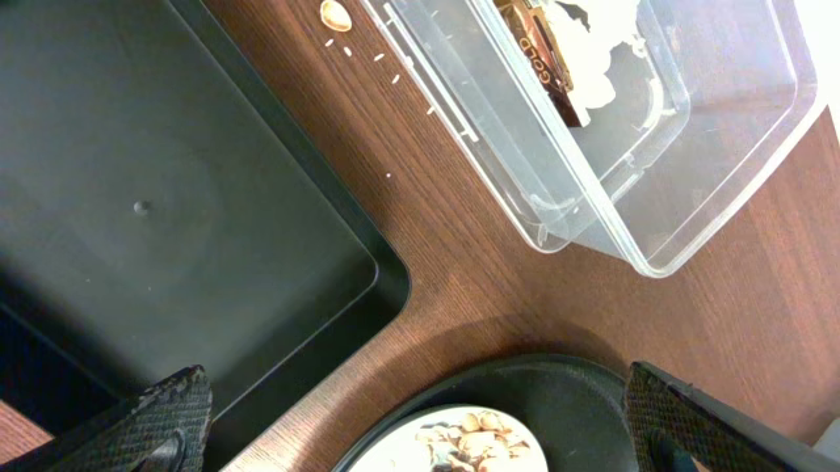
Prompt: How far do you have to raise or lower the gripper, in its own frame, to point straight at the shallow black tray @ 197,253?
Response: down by 46 mm

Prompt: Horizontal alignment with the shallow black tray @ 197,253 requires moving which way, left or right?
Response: left

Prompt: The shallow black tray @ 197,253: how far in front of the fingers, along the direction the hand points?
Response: 148 mm

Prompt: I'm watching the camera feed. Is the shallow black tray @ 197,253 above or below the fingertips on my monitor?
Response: above

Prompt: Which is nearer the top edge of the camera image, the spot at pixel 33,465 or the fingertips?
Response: the fingertips

